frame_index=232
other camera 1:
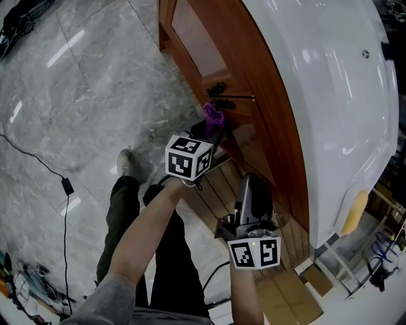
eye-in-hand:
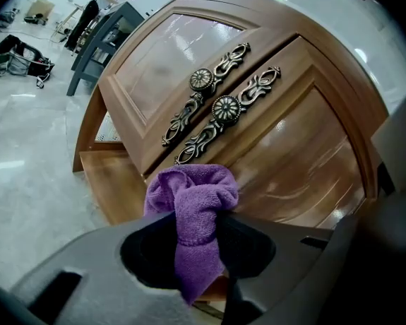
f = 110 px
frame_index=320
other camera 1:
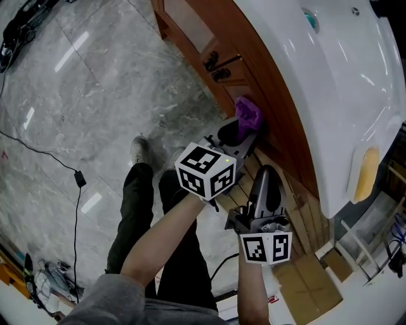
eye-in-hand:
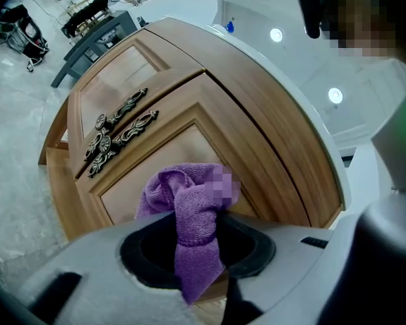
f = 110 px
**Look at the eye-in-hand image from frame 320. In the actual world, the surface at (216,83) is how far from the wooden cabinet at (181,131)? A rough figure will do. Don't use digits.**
seven centimetres

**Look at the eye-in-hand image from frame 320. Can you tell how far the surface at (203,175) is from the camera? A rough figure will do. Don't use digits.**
ten centimetres

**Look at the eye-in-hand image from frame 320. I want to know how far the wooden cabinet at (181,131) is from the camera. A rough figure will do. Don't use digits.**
eleven centimetres

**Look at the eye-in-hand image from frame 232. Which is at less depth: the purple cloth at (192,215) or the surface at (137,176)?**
the purple cloth at (192,215)

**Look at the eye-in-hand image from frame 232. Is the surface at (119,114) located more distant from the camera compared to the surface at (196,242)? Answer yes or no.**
yes

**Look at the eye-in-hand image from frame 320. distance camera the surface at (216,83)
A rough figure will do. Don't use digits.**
eleven centimetres

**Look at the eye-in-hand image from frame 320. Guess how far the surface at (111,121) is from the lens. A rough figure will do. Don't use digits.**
eleven centimetres

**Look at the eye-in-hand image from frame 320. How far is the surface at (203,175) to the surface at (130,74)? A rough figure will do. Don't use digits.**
twenty-one centimetres

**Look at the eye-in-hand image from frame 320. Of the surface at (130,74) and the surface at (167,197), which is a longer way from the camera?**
the surface at (130,74)

